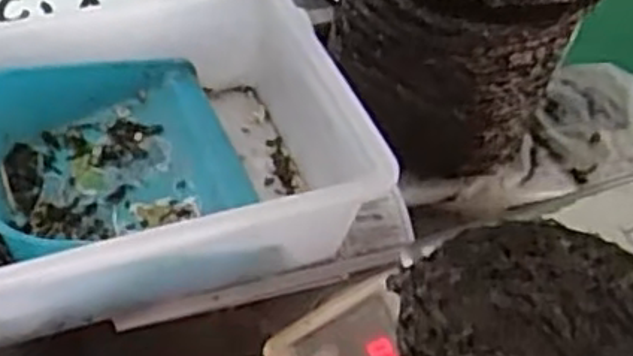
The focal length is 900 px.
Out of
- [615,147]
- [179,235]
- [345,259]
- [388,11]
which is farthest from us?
[615,147]

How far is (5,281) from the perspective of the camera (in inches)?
23.10

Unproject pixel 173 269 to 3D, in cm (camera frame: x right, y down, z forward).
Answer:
(-10.6, 6.8, 66.9)

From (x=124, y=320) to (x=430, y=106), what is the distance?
30.6 centimetres

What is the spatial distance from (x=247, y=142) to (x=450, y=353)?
327 millimetres

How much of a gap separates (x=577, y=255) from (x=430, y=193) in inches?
8.31

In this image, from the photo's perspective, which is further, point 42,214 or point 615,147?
point 615,147

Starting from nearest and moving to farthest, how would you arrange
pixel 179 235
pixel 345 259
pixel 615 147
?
1. pixel 179 235
2. pixel 345 259
3. pixel 615 147

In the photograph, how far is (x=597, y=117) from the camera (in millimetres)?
922

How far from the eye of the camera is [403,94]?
759 millimetres

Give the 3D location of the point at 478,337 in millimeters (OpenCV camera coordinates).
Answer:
(100, 98, 580)

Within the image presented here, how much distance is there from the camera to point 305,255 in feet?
2.437

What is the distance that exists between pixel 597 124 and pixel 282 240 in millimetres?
386

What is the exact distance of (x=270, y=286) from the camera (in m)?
0.756

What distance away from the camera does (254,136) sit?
2.731 ft

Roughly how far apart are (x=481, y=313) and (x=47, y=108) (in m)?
0.425

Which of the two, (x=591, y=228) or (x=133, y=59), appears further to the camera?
(x=133, y=59)

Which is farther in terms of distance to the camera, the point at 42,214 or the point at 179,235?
the point at 42,214

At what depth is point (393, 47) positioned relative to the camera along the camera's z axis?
2.381ft

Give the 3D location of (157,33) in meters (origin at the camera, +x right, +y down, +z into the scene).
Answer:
(-0.148, -0.134, 0.823)

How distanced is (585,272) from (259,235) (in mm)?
226

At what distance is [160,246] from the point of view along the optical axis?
621 millimetres

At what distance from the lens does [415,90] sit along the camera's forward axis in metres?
0.753
